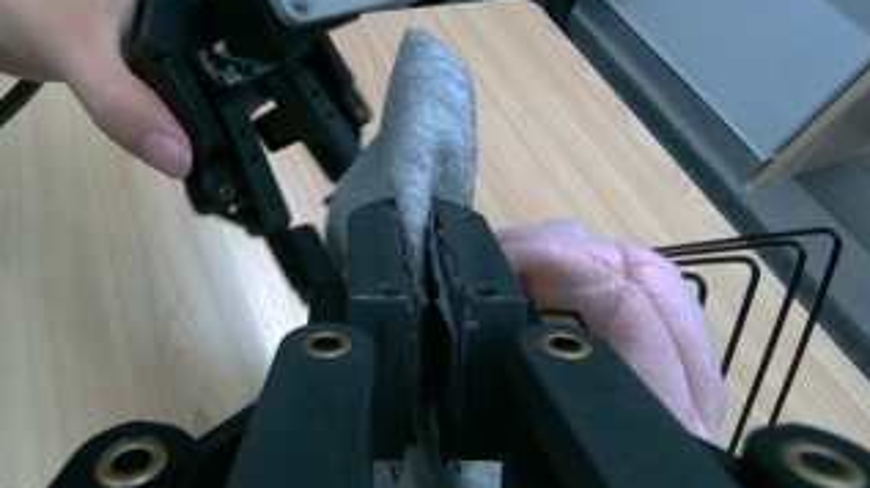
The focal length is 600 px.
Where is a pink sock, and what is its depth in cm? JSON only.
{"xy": [618, 305], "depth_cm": 22.2}
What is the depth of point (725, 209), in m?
1.385
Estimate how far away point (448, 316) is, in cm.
8.2
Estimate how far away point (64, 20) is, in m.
0.200
